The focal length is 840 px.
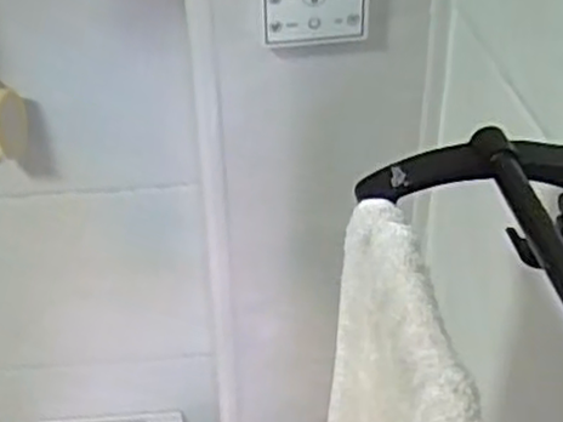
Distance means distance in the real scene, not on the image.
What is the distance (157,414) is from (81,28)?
0.594m

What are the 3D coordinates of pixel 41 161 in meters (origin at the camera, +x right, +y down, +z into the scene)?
(-0.276, -0.056, 0.941)

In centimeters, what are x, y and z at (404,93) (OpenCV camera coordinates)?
(10.4, -10.1, 73.0)

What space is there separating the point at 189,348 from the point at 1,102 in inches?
18.18

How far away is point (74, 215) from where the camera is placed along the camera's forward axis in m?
1.050

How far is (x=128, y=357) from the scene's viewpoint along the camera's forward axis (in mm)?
1180

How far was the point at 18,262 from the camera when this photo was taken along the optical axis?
106.5 centimetres

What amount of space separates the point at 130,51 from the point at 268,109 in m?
0.237

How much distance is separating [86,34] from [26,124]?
13.3 centimetres

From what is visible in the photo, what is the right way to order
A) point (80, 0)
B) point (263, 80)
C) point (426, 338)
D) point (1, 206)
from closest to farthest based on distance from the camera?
point (426, 338)
point (263, 80)
point (80, 0)
point (1, 206)

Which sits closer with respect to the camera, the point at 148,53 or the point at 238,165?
the point at 238,165

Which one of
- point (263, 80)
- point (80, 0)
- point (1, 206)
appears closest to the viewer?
point (263, 80)

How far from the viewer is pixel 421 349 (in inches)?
14.53

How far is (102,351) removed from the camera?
1.179m

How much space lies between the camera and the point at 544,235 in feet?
1.327

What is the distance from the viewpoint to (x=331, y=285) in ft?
2.612

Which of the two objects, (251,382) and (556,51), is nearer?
(556,51)

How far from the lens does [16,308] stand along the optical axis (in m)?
1.118

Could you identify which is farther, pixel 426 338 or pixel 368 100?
pixel 368 100

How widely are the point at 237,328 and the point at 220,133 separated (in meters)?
0.222

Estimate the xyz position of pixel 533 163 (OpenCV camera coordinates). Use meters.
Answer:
(0.131, -0.026, 0.461)

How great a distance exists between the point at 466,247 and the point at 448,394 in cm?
52.7

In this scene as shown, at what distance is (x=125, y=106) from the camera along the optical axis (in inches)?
36.24
